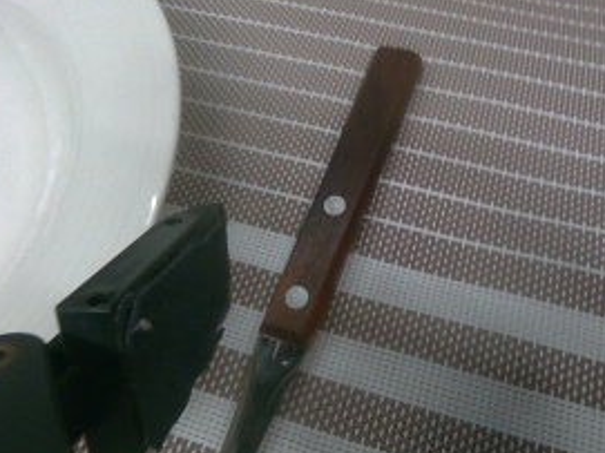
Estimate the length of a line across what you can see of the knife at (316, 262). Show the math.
True span ≈ 1.3 cm
Opposite edges: (292, 252), (339, 272)
Span in the image = sqrt((339 - 292)^2 + (272 - 252)^2) = 51 px
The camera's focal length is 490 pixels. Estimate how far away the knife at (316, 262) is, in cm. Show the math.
Depth = focal length * true span / span in the image = 490 * 1.3 / 51 = 12.5 cm
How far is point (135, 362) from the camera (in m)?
0.06
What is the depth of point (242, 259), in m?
0.14
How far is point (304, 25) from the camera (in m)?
0.18
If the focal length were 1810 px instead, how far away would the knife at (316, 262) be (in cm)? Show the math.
Depth = focal length * true span / span in the image = 1810 * 1.3 / 51 = 46.1 cm
